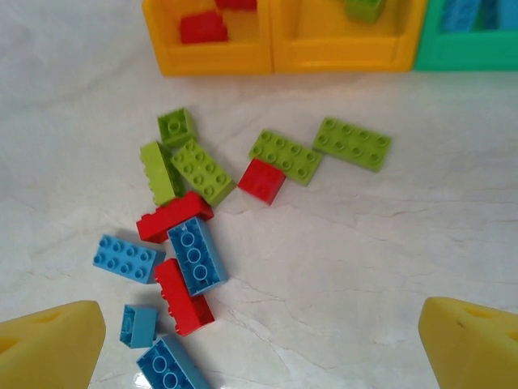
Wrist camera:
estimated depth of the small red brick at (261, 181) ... 29 cm
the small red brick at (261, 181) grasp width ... 3 cm
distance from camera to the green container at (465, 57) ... 25 cm
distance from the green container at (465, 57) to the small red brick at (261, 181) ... 19 cm
